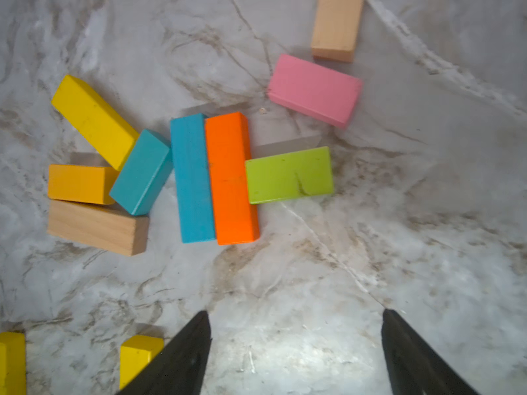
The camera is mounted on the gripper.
[INFO] gripper tip distance to the green block: 86 millimeters.
